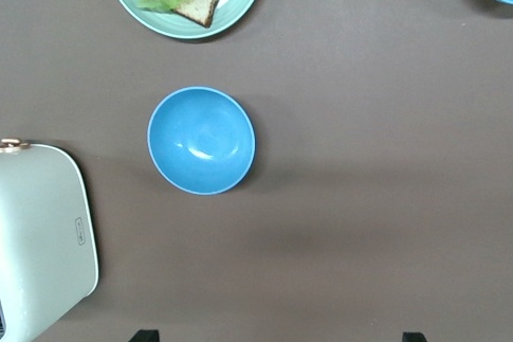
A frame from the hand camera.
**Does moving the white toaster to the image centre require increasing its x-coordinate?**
yes

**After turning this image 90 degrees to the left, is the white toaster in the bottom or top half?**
bottom

